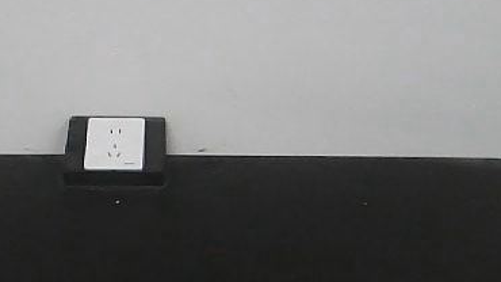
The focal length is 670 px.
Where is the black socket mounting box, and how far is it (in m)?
(99, 151), 0.970 m
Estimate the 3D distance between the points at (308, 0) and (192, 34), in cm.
17.1
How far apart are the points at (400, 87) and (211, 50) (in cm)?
29.0
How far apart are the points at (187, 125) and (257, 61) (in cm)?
14.9
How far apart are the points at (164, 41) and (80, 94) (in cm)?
15.4
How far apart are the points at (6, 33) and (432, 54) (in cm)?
62.8
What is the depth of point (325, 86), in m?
0.999
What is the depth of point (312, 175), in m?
1.001
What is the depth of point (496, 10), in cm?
95.6
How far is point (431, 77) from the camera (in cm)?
100.7
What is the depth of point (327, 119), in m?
1.023
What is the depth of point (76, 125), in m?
1.019
